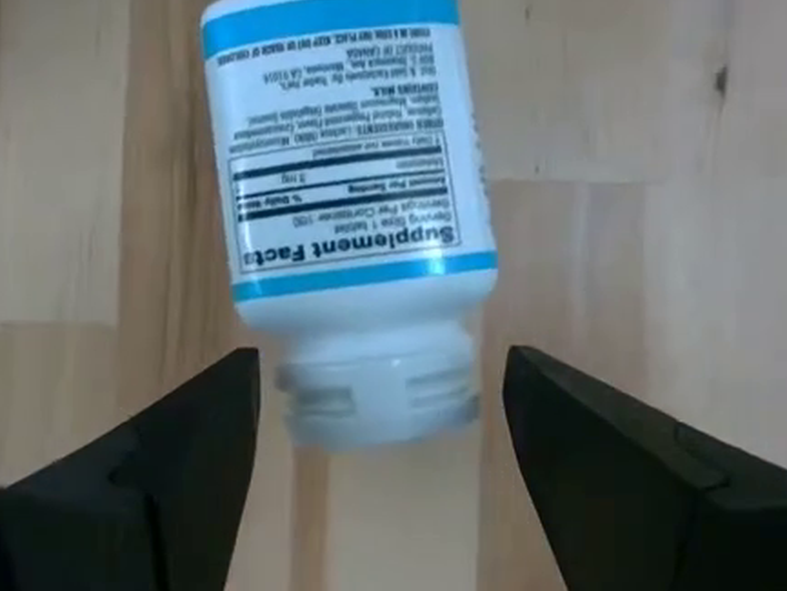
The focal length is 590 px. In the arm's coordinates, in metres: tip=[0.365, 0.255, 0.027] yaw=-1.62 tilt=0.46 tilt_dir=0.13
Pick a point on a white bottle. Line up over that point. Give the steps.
White bottle: at (362, 250)
Going straight down, the gripper lands at: (387, 374)
Error right in the picture ≈ -0.004 m
Error up in the picture ≈ 0.021 m
Picture right, in the arm's axes = (cos(yaw), sin(yaw)) = (cos(-1.62), sin(-1.62)) = (-0.049, -0.999)
Picture up, in the arm's axes = (-sin(yaw), cos(yaw)) = (0.999, -0.049)
Move = error right × picture right + error up × picture up = -0.004 × (-0.049, -0.999) + 0.021 × (0.999, -0.049) = (0.021, 0.003) m
Target = tip + move = (0.365, 0.255) + (0.021, 0.003) = (0.386, 0.258) m
Distance to move = √(0.021² + 0.003²) = 0.021 m
Already lined up (within 0.02 m)? 0.021 ≥ 0.02, so no
